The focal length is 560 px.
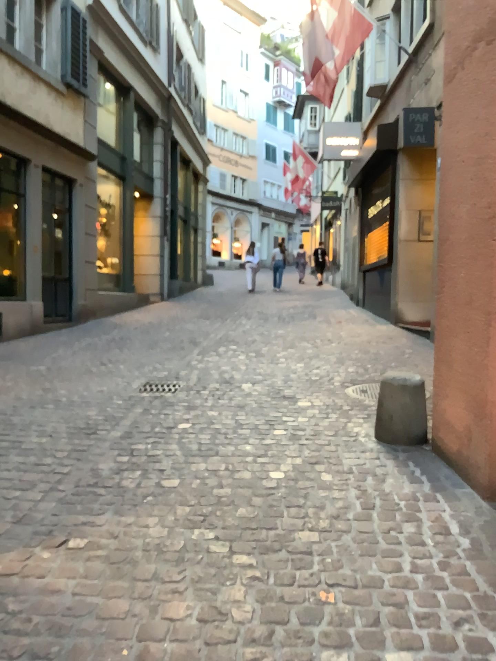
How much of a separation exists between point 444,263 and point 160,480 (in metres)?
1.95

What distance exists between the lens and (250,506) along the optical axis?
263cm

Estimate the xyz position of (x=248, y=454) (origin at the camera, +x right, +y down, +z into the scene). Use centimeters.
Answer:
(1, 78, 330)

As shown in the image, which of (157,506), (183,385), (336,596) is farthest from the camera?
(183,385)

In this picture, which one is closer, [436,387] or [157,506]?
[157,506]

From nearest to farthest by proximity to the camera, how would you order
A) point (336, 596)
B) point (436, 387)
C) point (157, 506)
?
point (336, 596) → point (157, 506) → point (436, 387)

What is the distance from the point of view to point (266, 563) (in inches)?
85.0

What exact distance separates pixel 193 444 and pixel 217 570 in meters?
1.40

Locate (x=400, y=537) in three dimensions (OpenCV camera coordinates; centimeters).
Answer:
(65, 91, 235)

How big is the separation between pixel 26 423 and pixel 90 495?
1.29 meters

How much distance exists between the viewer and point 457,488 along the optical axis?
2801 mm

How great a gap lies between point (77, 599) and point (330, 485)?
1.37m

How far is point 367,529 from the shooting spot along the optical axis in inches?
95.2

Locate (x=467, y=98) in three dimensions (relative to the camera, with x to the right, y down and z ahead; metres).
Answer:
(1.16, -1.18, 2.92)

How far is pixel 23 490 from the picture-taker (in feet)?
9.22

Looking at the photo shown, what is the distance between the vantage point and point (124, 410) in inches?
164

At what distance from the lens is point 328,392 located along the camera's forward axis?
4.75m

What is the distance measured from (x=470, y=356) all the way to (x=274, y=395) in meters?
2.02

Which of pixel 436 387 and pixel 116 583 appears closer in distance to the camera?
pixel 116 583

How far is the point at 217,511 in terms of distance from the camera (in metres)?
2.58

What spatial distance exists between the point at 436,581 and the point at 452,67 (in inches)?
103

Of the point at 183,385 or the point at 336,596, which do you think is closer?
the point at 336,596

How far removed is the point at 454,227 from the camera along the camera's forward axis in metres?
3.00
